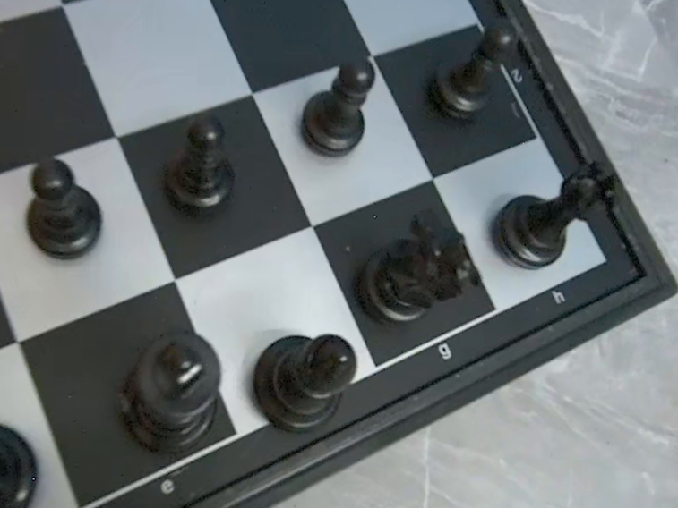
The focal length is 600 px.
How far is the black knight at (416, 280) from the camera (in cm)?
12.5
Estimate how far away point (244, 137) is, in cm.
14.9
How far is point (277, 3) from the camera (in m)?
0.160
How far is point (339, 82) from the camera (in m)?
0.134
